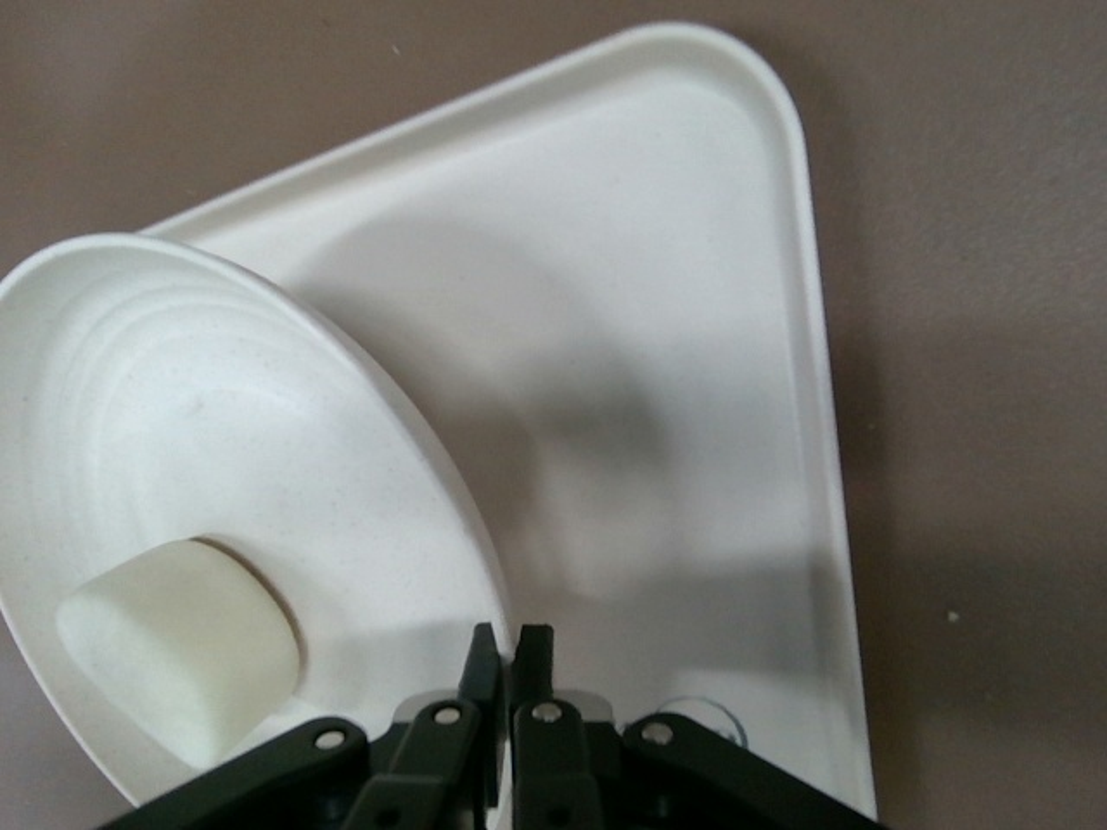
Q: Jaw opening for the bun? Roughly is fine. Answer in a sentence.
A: My estimate is 6 cm.
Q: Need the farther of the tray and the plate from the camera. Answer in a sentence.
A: The plate is the more distant one.
